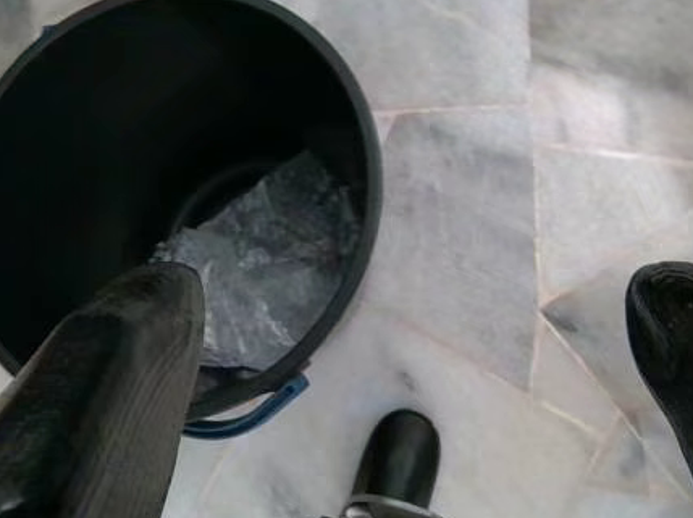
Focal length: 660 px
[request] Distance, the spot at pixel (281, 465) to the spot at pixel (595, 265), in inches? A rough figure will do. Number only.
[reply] 14
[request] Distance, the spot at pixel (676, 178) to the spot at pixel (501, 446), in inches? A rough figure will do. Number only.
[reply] 12
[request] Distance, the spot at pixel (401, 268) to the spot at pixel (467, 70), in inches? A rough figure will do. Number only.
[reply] 8
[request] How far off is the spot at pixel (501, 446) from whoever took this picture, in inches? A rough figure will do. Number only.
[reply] 25
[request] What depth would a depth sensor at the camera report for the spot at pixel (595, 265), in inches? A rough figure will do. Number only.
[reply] 25
